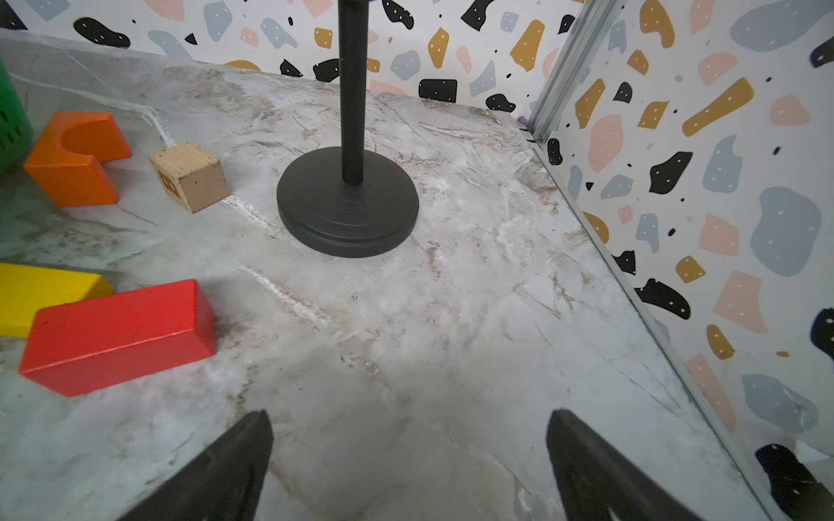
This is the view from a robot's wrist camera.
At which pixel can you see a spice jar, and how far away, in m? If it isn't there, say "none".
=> none
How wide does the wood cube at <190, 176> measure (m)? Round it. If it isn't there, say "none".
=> I'd estimate 0.04 metres.
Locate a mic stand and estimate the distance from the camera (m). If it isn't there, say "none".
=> <348, 202>, 0.21 metres
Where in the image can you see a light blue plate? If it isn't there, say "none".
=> none
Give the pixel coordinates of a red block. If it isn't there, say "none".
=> <118, 333>
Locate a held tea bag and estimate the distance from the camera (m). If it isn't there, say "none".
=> none
